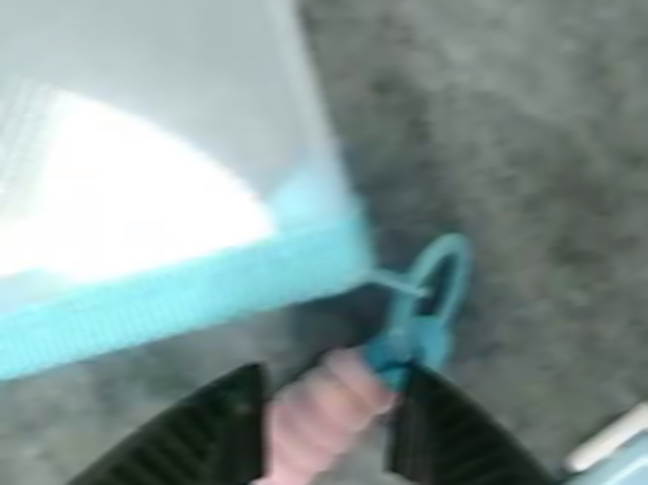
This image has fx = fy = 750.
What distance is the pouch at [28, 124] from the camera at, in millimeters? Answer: 126 mm.
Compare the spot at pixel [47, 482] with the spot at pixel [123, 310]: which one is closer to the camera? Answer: The spot at pixel [123, 310].
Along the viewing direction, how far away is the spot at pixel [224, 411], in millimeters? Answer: 115 mm.
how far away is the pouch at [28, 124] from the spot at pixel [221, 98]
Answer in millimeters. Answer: 33 mm.
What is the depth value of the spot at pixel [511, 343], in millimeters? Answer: 134 mm.
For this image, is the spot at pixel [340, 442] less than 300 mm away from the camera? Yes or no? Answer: Yes.
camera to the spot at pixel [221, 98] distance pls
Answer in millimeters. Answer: 124 mm.
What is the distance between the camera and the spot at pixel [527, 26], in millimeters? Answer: 121 mm.
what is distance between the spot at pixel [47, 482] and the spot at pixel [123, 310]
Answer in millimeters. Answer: 47 mm.
